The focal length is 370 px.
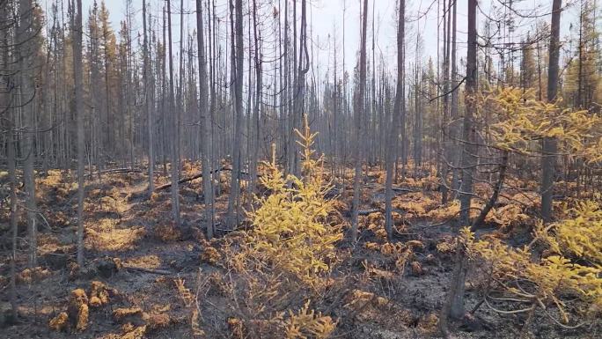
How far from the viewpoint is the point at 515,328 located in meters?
6.22

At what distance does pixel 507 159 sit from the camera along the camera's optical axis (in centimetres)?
448

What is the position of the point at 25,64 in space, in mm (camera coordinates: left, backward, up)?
(6142, -8273, 2339)

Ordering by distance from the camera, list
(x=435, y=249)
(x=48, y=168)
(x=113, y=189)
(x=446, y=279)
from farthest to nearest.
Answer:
1. (x=48, y=168)
2. (x=113, y=189)
3. (x=435, y=249)
4. (x=446, y=279)

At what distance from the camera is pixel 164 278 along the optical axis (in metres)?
8.23

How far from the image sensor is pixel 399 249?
352 inches

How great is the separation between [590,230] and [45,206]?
16.7 meters

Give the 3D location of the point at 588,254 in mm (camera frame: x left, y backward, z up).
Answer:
(-3166, -4082, -931)

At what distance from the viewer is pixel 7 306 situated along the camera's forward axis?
6965mm

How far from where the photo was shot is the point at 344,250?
384 inches

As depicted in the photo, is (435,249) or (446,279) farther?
(435,249)

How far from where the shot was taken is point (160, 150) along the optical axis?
30734 mm

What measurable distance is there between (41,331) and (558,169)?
17.0m

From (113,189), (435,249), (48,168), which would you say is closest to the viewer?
(435,249)

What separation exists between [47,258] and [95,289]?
330 centimetres

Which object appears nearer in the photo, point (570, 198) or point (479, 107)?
point (479, 107)

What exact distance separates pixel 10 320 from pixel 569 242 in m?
8.32

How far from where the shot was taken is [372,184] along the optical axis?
20344mm

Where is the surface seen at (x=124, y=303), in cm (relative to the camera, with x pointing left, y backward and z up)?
(334, -702, -253)

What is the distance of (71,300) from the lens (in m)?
6.51

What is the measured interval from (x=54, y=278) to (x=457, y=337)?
839cm

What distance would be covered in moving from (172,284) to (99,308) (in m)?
1.60

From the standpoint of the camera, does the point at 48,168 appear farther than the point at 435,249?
Yes
